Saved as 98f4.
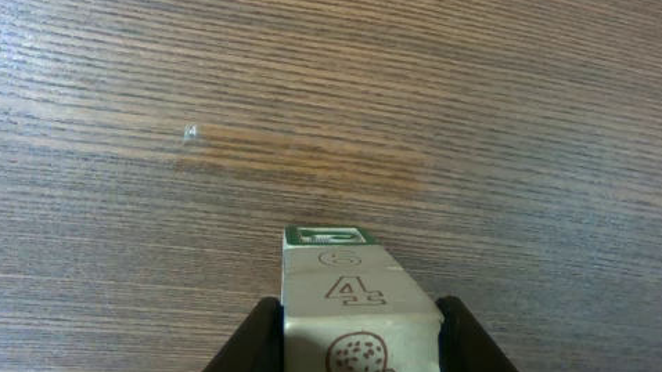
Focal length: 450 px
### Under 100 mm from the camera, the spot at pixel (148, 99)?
No

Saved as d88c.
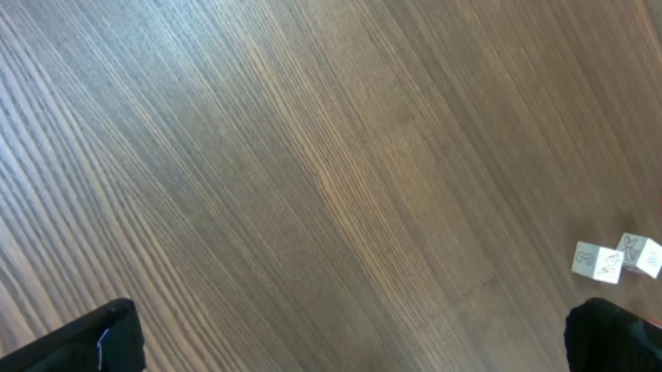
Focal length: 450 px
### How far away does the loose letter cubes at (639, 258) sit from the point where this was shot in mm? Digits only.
405

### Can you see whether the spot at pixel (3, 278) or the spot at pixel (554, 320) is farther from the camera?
spot at pixel (554, 320)

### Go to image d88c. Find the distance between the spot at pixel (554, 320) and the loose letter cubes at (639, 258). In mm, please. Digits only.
99

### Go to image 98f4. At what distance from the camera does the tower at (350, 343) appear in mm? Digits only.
84

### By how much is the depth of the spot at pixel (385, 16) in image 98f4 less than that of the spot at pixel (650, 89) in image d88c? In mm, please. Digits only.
269

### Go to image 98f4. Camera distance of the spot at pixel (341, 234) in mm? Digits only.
158

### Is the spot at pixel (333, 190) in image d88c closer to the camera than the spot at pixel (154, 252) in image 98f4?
No

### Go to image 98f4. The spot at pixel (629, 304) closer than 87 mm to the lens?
No

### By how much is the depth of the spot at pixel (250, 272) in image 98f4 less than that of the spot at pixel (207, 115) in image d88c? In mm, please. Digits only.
169

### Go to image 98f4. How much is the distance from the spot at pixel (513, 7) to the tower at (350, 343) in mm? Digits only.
148

